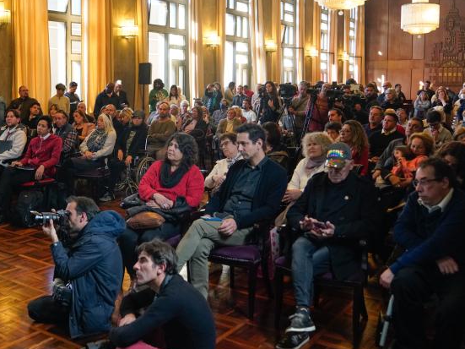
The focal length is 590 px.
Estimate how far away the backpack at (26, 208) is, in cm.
593.4
